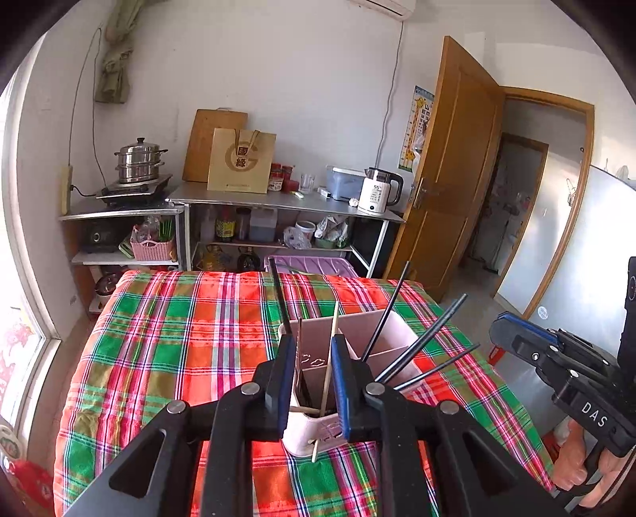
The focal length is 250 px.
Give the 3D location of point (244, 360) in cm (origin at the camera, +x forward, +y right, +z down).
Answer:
(34.3, -10.6, 12.3)

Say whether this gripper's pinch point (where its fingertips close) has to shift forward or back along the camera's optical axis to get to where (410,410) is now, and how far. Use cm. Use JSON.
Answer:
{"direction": "back", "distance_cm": 6.2}

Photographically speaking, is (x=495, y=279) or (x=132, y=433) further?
(x=495, y=279)

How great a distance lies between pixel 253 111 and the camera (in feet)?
3.763

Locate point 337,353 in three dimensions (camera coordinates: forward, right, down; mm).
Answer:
(100, 9, 32)

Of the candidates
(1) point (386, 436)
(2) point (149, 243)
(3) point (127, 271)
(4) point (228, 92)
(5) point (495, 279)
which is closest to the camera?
(1) point (386, 436)

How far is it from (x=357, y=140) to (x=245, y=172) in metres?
0.788

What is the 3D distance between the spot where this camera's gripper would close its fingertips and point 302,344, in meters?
0.124

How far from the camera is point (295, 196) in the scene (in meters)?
1.255

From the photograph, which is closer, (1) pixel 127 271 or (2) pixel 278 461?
(2) pixel 278 461

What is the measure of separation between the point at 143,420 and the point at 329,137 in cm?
157.9

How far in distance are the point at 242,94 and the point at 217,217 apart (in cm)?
75.8

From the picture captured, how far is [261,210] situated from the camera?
4.434 ft

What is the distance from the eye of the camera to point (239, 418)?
63 millimetres

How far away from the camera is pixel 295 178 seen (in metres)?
1.430

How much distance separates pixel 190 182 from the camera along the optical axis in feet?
3.899

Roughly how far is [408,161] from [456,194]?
443 millimetres

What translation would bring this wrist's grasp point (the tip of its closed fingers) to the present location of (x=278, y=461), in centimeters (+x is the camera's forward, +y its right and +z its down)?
(9.1, -4.2, 17.6)

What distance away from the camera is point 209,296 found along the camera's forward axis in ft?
1.473

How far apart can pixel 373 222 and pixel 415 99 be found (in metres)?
1.021

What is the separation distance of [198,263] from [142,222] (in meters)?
0.424

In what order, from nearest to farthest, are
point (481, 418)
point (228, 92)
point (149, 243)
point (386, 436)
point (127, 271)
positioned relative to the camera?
point (386, 436) < point (481, 418) < point (127, 271) < point (149, 243) < point (228, 92)

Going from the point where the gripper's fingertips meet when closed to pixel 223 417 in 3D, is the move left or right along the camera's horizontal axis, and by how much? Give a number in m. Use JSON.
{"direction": "left", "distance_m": 0.028}

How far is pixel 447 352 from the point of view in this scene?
43.6 cm

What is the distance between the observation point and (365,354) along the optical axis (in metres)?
0.234

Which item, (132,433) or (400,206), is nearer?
(132,433)

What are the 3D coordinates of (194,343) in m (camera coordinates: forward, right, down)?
(0.347, -0.191, 0.104)
